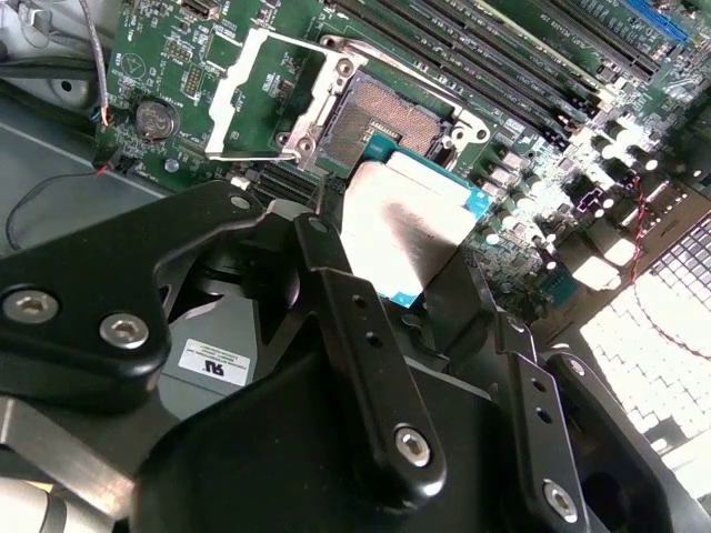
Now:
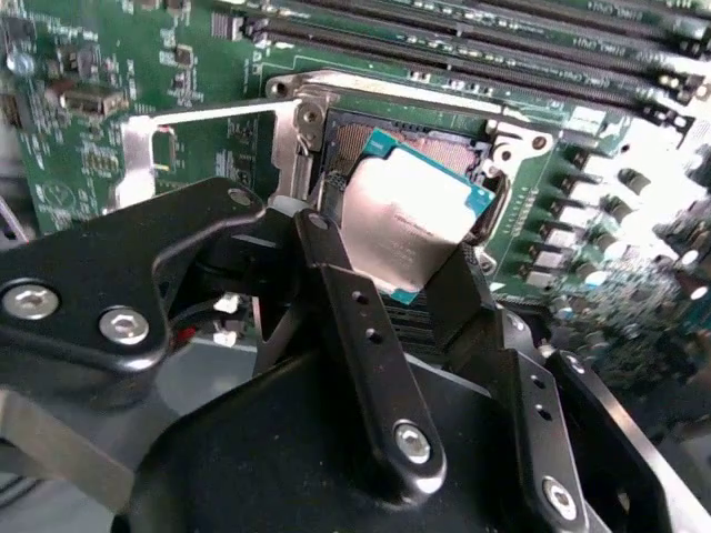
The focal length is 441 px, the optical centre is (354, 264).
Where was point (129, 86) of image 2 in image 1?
[224, 4]
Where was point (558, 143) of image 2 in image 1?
[492, 138]
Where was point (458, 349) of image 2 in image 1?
on the gripper
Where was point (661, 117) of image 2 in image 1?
[553, 138]
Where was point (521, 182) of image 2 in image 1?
[463, 158]
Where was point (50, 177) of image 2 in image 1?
[132, 50]
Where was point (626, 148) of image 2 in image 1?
[531, 154]
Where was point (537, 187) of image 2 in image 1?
[472, 164]
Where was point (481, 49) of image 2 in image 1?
[463, 62]
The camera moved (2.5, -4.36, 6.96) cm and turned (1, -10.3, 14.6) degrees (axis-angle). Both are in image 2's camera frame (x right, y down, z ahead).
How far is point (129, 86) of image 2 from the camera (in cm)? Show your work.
In image 1: (224, 4)
Lens distortion: small
With the camera's turn undone = (224, 4) rotated by (-1, 10.3, -14.6) degrees = (251, 55)
Shift in x = 251 − 129 = 122 px
Pixels from centre = 251 − 354 = -103 px
Depth = (focal length × move right − pixels from centre × move ahead) ÷ shift = (441 × 2.5 − (-103) × 6.96) ÷ 122 = (1102.5 − (-716.88)) ÷ 122 = 1819.38 ÷ 122 = 14.9 cm
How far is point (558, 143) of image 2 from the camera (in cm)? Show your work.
In image 1: (492, 138)
Lens distortion: small
With the camera's turn undone = (492, 138) rotated by (-1, 10.3, -14.6) degrees = (544, 95)
Shift in y = 95 − 143 = -48 px
Pixels from centre = 95 − 264 = -169 px
Depth = (focal length × move down − pixels from centre × move ahead) ÷ shift = (441 × (-4.36) − (-169) × 6.96) ÷ (-48) = (-1922.76 − (-1176.24)) ÷ (-48) = -746.52 ÷ (-48) = 15.6 cm
